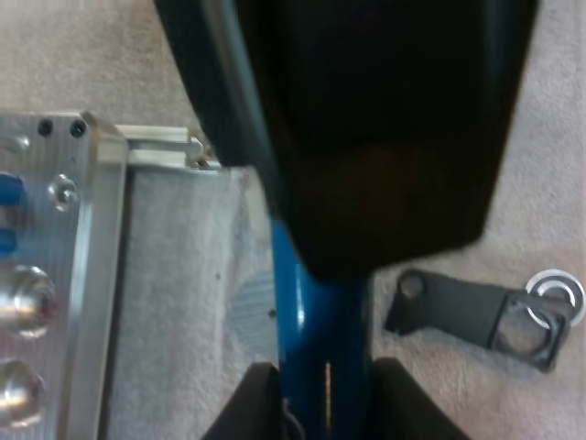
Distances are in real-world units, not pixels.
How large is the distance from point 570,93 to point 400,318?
16.2 cm

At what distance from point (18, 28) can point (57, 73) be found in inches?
1.98

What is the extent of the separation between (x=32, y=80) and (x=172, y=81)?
109 millimetres

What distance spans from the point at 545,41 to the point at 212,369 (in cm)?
28.2

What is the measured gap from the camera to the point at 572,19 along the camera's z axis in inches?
12.80

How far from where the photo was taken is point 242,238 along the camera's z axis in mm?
359

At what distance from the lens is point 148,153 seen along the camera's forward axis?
355mm

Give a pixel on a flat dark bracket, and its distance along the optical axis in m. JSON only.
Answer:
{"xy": [476, 316], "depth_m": 0.309}

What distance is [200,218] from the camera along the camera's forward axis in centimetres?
36.7

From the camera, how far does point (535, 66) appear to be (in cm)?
32.8

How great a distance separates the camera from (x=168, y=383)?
36.1 cm

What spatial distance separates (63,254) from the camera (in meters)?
0.321

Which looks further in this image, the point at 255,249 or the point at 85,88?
the point at 85,88

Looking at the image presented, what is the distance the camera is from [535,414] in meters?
0.310

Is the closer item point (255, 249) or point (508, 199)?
point (508, 199)

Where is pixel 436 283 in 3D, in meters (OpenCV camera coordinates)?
(0.075, 0.030, 0.320)

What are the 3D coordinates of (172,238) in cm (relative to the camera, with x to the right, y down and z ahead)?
(-8.8, 0.6, 37.0)

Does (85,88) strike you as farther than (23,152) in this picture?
Yes
